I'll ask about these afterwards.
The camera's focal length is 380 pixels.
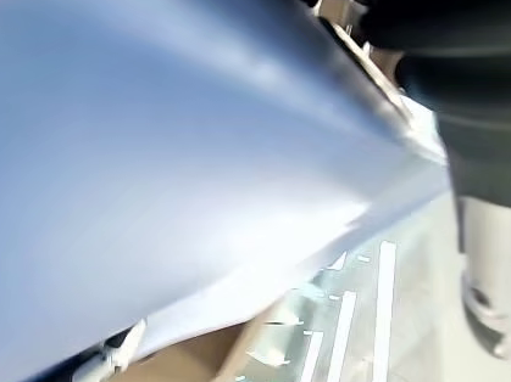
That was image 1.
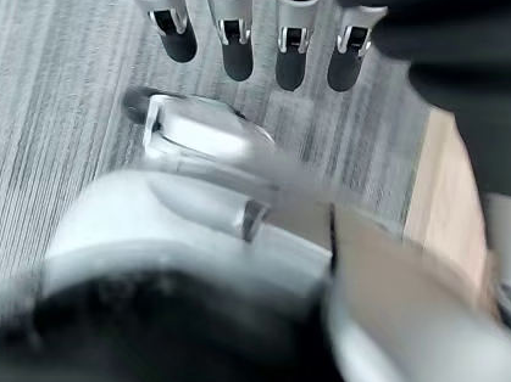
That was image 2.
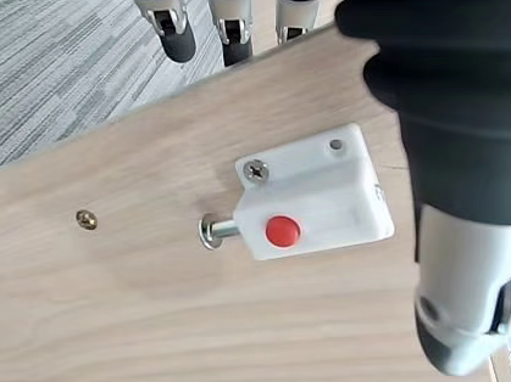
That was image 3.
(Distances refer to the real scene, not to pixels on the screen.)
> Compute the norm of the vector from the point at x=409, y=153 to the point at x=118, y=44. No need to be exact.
I'd say 136cm.
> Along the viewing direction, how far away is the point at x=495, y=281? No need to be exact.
Close to 6cm.
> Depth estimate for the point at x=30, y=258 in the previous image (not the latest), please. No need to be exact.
I'd estimate 58cm.
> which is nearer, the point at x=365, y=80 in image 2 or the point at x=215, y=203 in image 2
It looks like the point at x=215, y=203 in image 2 is nearer.
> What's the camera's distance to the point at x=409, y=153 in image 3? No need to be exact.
Roughly 6cm.
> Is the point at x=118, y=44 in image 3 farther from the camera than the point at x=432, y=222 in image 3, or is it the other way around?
the point at x=118, y=44 in image 3
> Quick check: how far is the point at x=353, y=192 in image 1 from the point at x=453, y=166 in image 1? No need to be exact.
5cm
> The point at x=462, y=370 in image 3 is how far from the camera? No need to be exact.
The camera is 8cm from the point at x=462, y=370 in image 3.
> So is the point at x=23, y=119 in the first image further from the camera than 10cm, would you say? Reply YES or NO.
NO
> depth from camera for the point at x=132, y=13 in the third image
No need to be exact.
It's 135cm away.
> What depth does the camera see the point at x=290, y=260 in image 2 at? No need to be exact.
Close to 9cm.
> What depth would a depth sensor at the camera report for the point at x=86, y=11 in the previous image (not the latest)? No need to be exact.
Estimated at 58cm.
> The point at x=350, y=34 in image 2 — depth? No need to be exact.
Roughly 13cm from the viewpoint.
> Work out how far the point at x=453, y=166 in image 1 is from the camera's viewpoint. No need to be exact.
Its depth is about 9cm.
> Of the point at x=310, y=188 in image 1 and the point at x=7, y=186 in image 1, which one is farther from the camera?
The point at x=310, y=188 in image 1 lies farther out.
